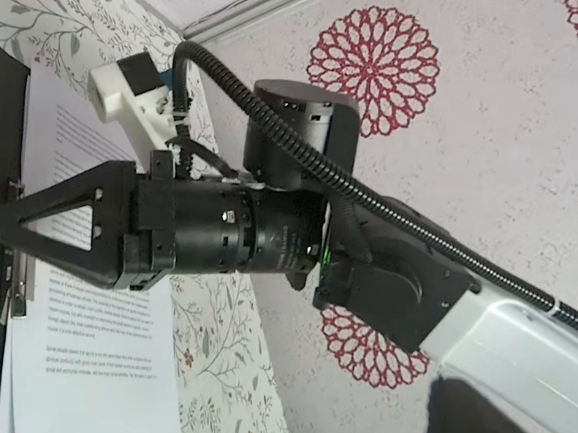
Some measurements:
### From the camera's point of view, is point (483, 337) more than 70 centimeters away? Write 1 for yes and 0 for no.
0

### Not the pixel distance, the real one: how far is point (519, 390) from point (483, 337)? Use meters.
Approx. 0.039 meters

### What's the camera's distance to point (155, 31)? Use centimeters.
Approx. 68.7 centimeters

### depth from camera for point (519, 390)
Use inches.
Approx. 13.3 inches

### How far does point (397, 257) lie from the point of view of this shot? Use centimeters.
Approx. 30.9 centimeters

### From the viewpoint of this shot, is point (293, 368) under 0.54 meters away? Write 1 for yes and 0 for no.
0

